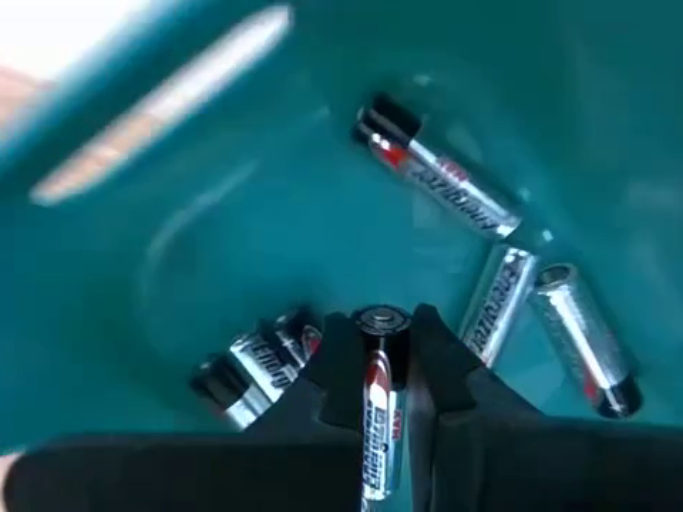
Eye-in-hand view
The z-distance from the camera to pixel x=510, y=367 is 14.7cm.
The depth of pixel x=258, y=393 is 14.0cm.
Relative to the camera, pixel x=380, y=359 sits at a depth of 8.5cm.
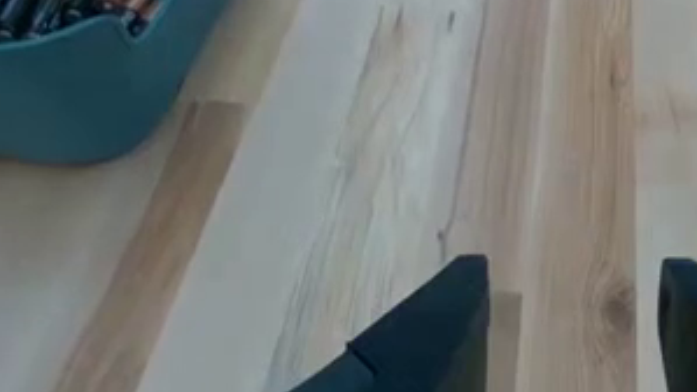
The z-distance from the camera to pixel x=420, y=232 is 31.1cm.
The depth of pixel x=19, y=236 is 33.7cm.
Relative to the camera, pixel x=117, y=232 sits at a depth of 33.2cm.
